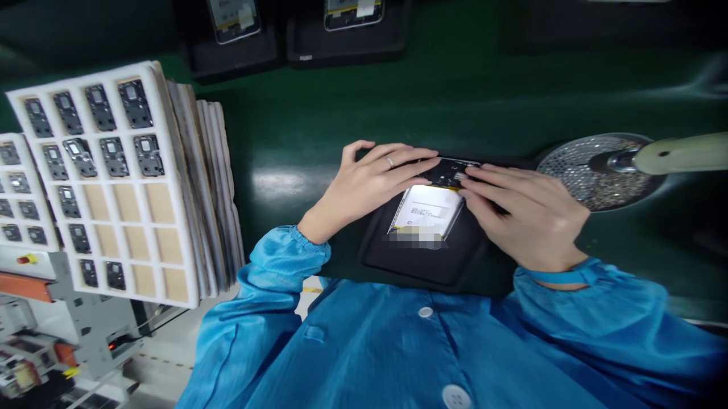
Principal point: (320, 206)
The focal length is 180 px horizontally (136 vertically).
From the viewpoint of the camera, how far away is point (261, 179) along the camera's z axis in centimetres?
32.0

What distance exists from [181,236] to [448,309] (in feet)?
1.262

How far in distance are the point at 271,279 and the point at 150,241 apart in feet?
0.652

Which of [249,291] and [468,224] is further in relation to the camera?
[249,291]

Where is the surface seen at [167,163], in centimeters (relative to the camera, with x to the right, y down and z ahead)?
(-19.4, -7.3, 23.3)

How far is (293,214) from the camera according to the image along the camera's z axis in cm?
32.4

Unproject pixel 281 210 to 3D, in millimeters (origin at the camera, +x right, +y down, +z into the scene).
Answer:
(-68, 7, 327)

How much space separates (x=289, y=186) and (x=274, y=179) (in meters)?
0.030

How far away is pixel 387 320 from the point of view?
240 millimetres

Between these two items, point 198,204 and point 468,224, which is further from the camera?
point 198,204

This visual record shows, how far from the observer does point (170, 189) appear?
24.1 cm

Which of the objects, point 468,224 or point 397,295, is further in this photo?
point 397,295

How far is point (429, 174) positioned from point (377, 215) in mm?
96

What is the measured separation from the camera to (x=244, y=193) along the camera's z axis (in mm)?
346

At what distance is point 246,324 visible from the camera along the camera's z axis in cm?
23.5

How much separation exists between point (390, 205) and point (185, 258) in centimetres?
31.1

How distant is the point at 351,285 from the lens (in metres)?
0.317

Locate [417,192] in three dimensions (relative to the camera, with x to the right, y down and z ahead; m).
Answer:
(0.135, -0.026, 0.253)

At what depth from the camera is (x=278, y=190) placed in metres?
0.317

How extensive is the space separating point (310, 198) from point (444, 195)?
194 millimetres

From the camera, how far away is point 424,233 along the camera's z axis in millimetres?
259
